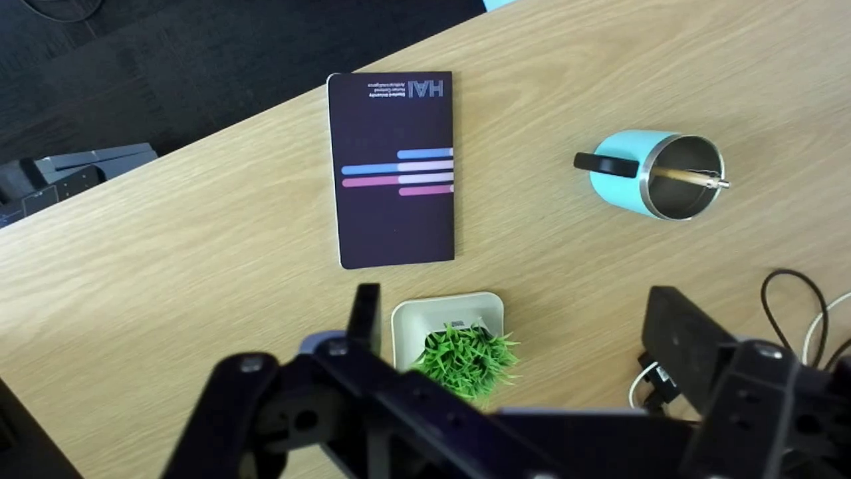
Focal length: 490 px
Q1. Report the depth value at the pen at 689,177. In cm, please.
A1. 50.5 cm

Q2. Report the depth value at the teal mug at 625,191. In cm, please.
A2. 52.0 cm

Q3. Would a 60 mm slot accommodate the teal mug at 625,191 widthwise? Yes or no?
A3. No

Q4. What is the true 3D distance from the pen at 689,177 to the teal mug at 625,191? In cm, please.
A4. 6.3 cm

